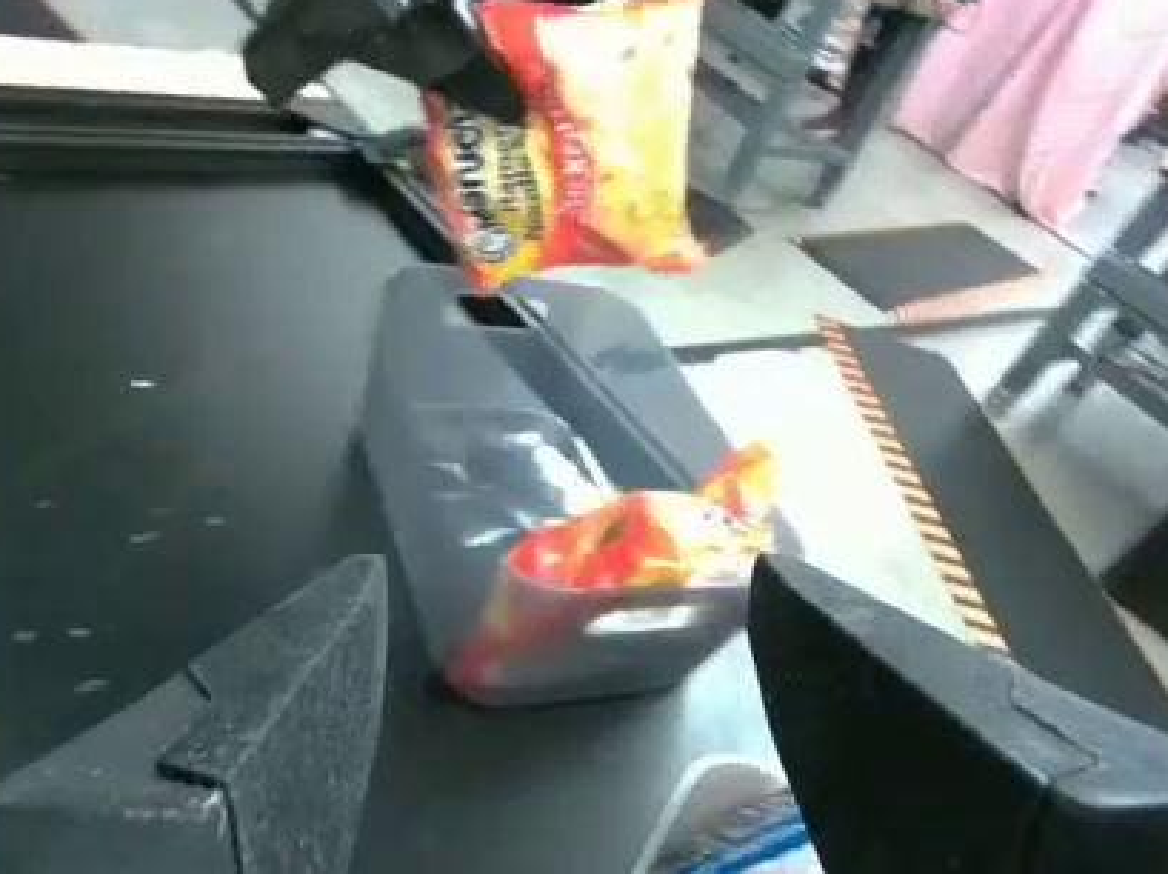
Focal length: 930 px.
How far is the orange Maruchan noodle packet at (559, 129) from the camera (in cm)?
35.8
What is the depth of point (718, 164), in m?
3.395
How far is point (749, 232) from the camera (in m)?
3.151
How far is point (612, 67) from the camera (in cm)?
34.4
